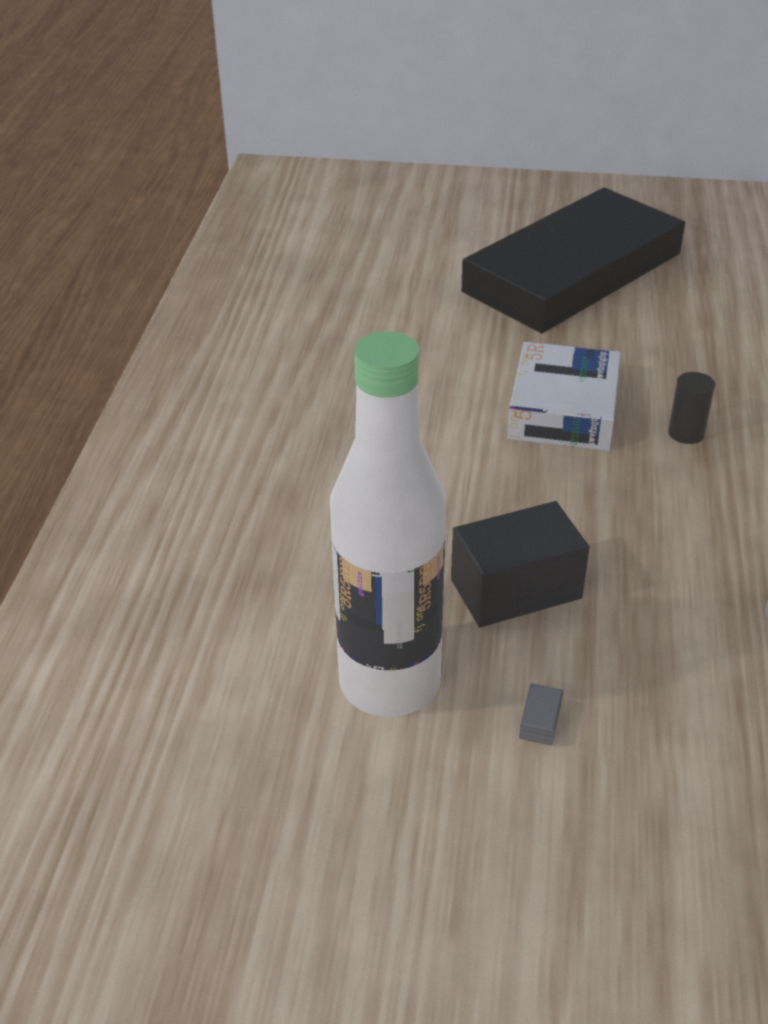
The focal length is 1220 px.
distance camera to the cylinder seen at 691,407: 86.1 cm
sensor-to-pixel 555,702 distance: 68.5 cm
the block seen at 541,714 distance from the cylinder seen at 691,407: 29.1 cm
